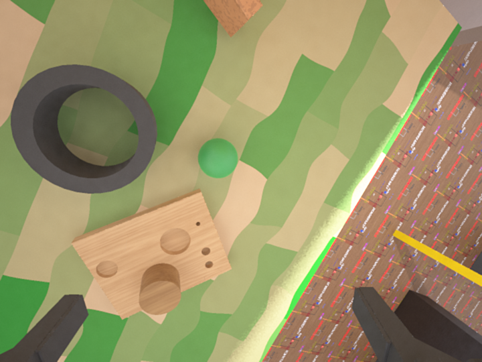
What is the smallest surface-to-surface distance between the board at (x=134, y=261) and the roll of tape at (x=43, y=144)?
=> 44 millimetres
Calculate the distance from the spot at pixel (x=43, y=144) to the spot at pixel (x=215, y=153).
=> 143 millimetres
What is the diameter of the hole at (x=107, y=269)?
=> 22 millimetres
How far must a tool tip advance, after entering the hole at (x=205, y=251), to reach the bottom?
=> 8 millimetres
